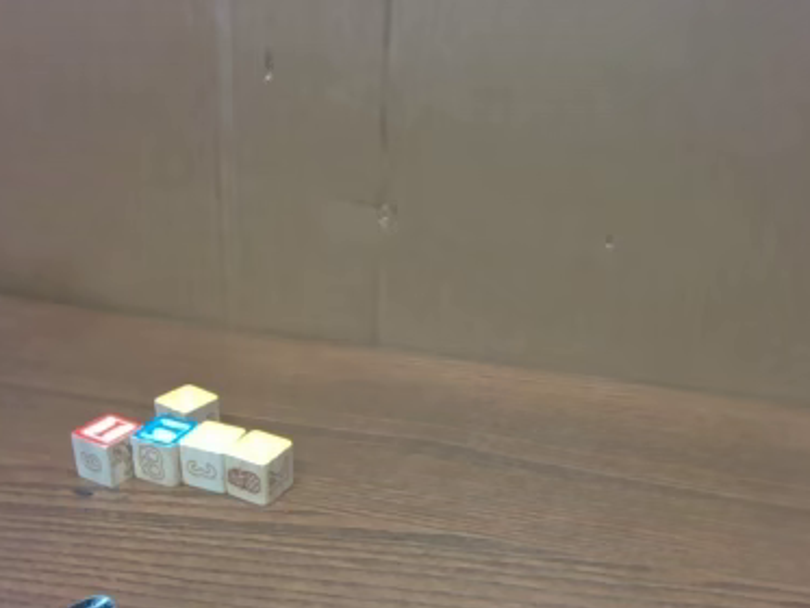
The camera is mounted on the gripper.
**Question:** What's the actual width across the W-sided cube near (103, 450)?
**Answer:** About 3.3 cm across.

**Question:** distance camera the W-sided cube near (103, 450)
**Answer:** Looks like 41.6 cm.

